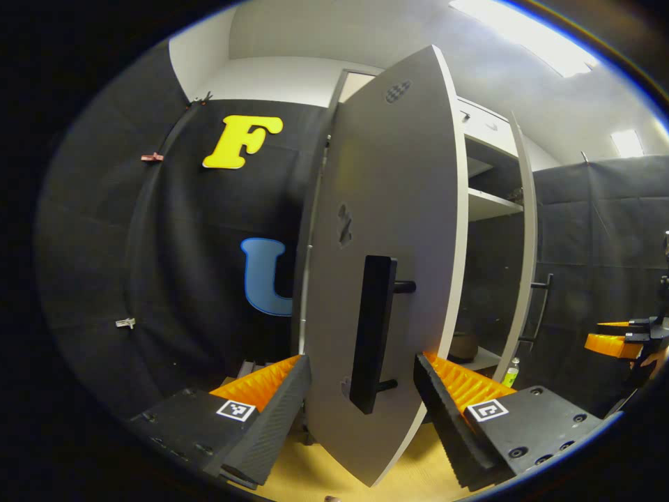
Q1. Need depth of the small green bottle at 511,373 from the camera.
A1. About 55.5 centimetres

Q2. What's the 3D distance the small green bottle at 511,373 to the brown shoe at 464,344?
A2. About 54.4 centimetres

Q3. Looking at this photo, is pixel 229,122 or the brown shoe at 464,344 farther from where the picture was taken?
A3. Pixel 229,122

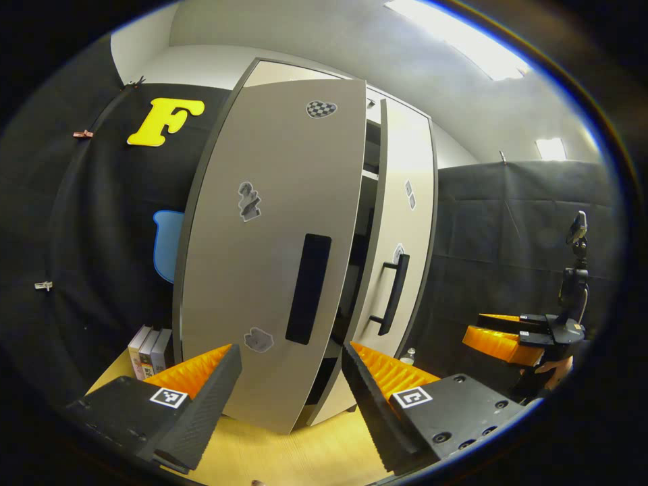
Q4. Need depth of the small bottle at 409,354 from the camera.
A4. About 79.2 centimetres

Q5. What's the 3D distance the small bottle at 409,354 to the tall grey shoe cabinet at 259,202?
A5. About 93.2 centimetres

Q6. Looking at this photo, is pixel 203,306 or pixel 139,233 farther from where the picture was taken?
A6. Pixel 139,233

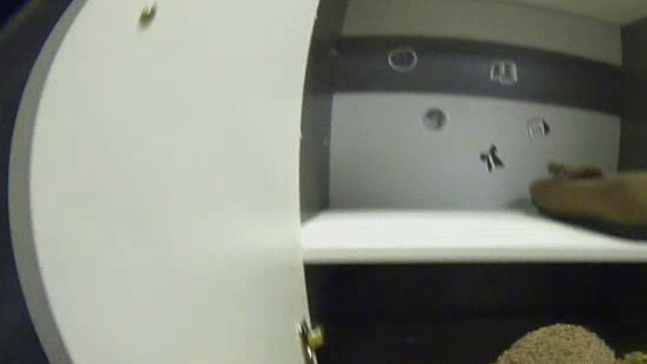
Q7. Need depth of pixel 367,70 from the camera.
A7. About 59.4 centimetres

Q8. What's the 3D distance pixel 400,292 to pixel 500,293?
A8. About 16.9 centimetres

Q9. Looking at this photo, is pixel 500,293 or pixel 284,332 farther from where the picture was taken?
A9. Pixel 500,293

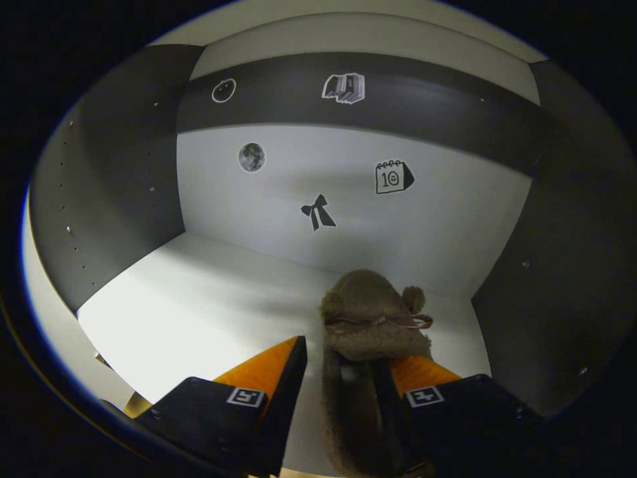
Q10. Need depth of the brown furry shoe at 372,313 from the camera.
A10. About 12.3 centimetres

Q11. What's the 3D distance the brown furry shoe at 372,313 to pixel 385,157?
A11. About 17.6 centimetres

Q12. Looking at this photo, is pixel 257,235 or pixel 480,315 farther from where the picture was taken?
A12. Pixel 257,235

